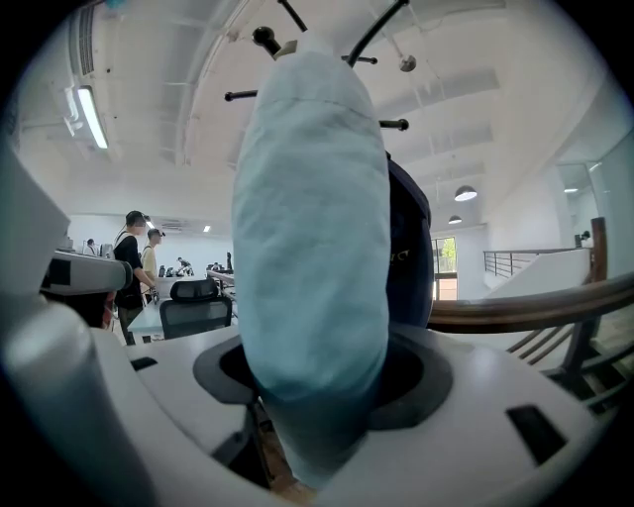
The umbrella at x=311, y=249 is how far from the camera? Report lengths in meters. 0.057m.
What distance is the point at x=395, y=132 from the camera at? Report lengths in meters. 2.471m.
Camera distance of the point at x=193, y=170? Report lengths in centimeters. 286.2cm.
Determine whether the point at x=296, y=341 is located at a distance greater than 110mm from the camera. No.
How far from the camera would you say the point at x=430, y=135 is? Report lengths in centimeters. 227.9cm.
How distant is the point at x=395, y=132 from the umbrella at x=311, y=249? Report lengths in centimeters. 381.8cm.
